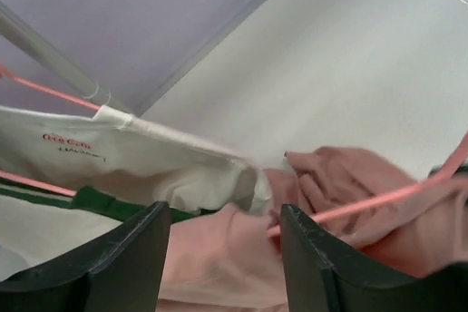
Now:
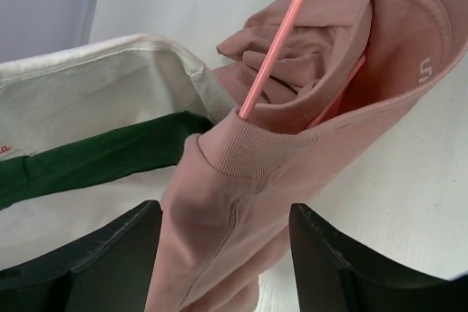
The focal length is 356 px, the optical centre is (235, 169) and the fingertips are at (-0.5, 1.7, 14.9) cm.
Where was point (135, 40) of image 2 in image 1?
[236, 157]
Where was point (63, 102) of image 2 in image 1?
[153, 152]
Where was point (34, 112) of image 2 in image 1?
[128, 145]
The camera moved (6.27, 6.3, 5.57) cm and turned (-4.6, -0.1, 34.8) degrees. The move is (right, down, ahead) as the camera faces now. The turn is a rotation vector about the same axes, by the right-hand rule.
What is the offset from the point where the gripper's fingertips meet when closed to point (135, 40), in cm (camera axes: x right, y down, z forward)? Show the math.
In image 1: (236, 157)
Lens distortion: small
Corrected for the turn = (236, 157) rotated by (4.6, 0.1, -34.8) degrees = (221, 131)
Disparity in y = 131 − 40 = 91 px
Pixels from centre = 131 − 169 = -38 px
Depth = (focal length × move down − pixels from centre × move ahead) ÷ disparity = (356 × 6.3 − (-38) × 5.57) ÷ 91 = (2242.8 − (-211.66)) ÷ 91 = 2454.46 ÷ 91 = 27.0 cm
Right of the camera ≈ -7.6 cm
Down from the camera ≈ -9.9 cm
From the fingertips = (right, down, depth) − fingertips = (-7.6, -9.9, 27.0) − (-0.5, 1.7, 14.9) = (-7.1, -11.6, 12.1) cm
Would closing now pinch that exact spot? no
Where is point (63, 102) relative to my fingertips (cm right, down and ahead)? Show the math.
In image 1: (153, 152)
Lens distortion: small
Corrected for the turn = (153, 152) rotated by (4.6, 0.1, -34.8) degrees = (150, 175)
Disparity in x = 150 − 63 = 87 px
Pixels from centre = 150 − 235 = -85 px
Depth = (focal length × move right − pixels from centre × move ahead) ÷ disparity = (356 × 6.27 − (-85) × 5.57) ÷ 87 = (2232.12 − (-473.45)) ÷ 87 = 2705.57 ÷ 87 = 31.1 cm
Right of the camera ≈ -15.2 cm
Down from the camera ≈ -5.9 cm
From the fingertips = (right, down, depth) − fingertips = (-15.2, -5.9, 31.1) − (-0.5, 1.7, 14.9) = (-14.7, -7.6, 16.2) cm
Would closing now pinch that exact spot? no
